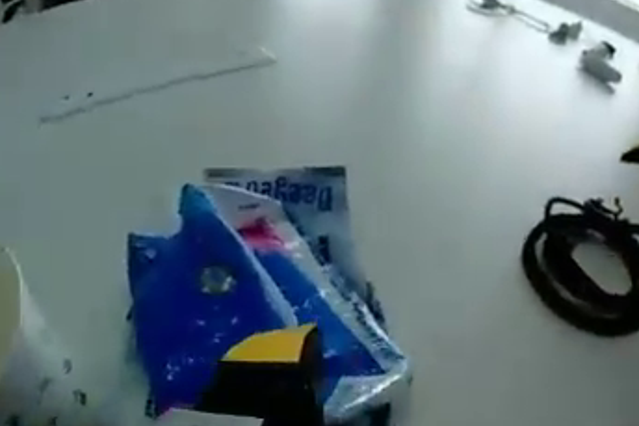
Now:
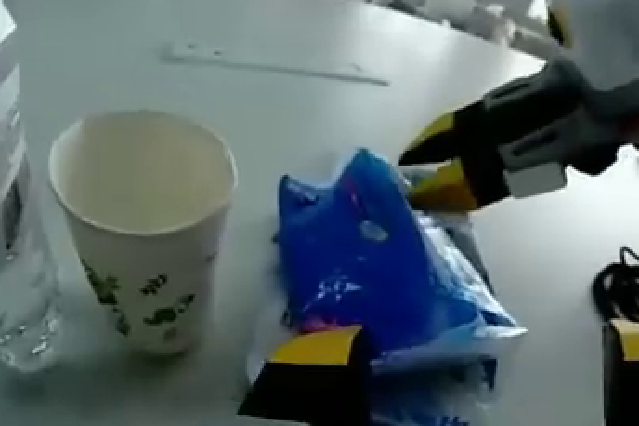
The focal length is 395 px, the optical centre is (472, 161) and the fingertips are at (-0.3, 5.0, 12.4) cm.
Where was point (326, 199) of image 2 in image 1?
[168, 253]
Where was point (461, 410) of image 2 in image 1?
out of view
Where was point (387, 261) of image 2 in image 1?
[235, 315]
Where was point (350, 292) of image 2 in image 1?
[194, 368]
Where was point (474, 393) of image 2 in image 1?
out of view
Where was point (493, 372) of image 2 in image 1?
[385, 420]
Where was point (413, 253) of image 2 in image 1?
[257, 299]
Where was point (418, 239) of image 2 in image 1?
[258, 279]
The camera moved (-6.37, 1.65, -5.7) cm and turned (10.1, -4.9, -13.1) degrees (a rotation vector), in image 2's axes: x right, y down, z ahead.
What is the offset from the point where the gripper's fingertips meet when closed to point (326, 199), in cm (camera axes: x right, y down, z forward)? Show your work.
In image 1: (168, 253)
Lens distortion: too large to triangulate
Depth: about 20.9 cm
Right of the camera: about -8.2 cm
Down from the camera: about 2.1 cm
Offset = (right, down, depth) - fingertips = (-8.2, 2.1, 20.9) - (-0.3, 5.0, 12.4) = (-7.9, -2.9, 8.5) cm
Between the fingers? no
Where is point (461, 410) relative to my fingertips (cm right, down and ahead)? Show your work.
In image 1: out of view, so can't triangulate
Depth: about 15.2 cm
Right of the camera: about -0.5 cm
Down from the camera: about 11.1 cm
Offset = (right, down, depth) - fingertips = (-0.5, 11.1, 15.2) - (-0.3, 5.0, 12.4) = (-0.2, 6.1, 2.8) cm
Between the fingers? no
